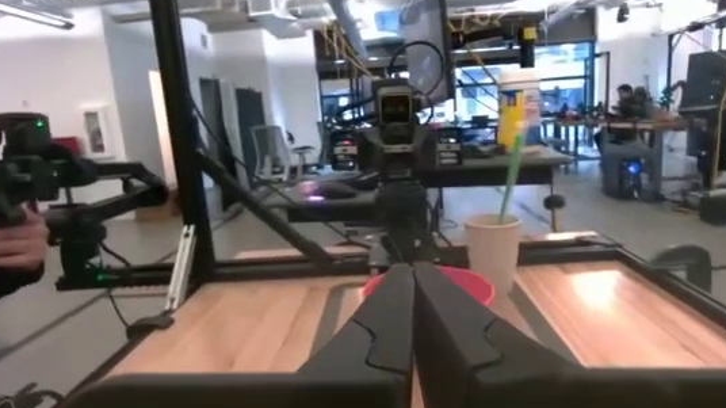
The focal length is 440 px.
> What's the z-distance of the point at x=591, y=282 from the camera? Roughly is fine.
about 2 feet
> What's the z-distance of the point at x=663, y=225 from the camera? Roughly is fine.
about 12 feet
> What's the z-distance of the point at x=317, y=29 from the camera? Roughly is fine.
about 18 feet
> What's the z-distance of the point at x=664, y=58 from the camera? Roughly is fine.
about 16 feet
